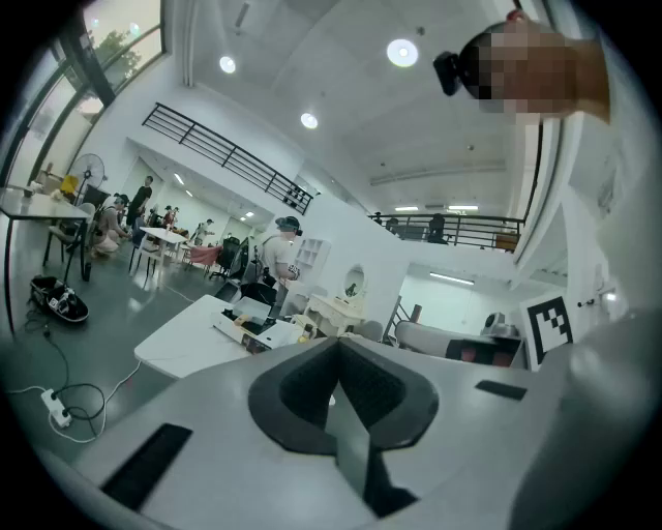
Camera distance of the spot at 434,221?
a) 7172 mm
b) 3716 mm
b
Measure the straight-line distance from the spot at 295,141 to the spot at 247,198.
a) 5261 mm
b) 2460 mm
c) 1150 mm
b
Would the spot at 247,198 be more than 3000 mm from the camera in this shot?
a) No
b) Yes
b
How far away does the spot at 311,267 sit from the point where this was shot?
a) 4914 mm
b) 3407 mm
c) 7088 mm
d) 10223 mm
b
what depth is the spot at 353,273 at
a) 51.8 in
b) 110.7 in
b
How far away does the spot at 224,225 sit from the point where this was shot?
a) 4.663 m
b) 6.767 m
a
